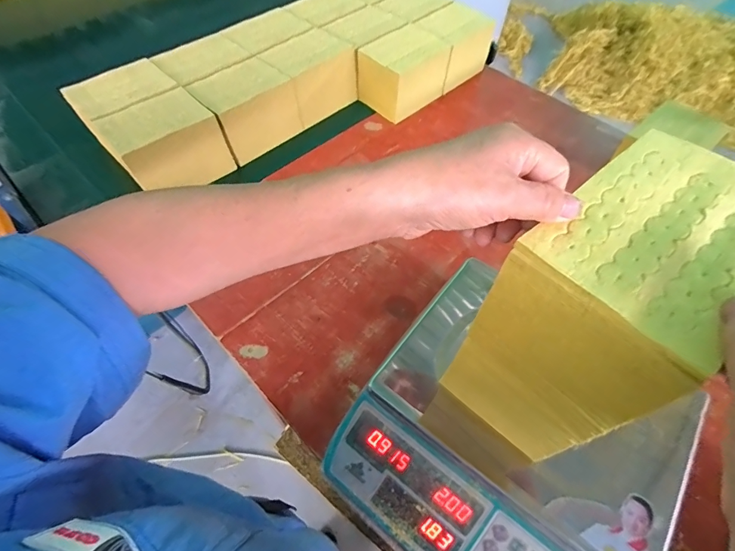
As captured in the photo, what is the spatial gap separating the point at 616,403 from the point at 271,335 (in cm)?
42.5

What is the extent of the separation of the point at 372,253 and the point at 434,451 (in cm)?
32.7

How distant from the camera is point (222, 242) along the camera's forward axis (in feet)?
0.80

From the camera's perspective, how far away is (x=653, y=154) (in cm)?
27.2

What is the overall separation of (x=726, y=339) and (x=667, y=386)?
38 mm

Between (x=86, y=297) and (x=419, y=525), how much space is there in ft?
1.19

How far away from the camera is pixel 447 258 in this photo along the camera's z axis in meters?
0.62

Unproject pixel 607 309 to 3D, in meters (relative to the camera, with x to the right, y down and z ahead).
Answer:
(0.132, 0.019, 0.212)

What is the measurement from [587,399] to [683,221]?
0.425 ft

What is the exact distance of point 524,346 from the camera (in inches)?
11.17

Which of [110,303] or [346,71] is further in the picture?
[346,71]

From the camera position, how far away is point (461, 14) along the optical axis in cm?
87.4

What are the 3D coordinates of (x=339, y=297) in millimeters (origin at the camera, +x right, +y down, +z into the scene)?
(-43, 35, 593)

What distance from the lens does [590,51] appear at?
230.7cm

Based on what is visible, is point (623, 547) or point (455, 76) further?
point (455, 76)

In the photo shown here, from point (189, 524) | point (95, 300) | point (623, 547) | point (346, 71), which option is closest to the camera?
point (189, 524)

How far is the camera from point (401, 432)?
40.9 cm

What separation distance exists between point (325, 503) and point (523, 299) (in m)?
1.18

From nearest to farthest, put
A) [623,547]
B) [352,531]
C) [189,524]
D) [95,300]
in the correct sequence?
[189,524] < [95,300] < [623,547] < [352,531]

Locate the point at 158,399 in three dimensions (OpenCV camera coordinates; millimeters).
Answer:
(-672, 399, 1238)

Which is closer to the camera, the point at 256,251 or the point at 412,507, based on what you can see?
the point at 256,251

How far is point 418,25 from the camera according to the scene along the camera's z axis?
82.4 centimetres

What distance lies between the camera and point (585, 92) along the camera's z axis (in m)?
2.33
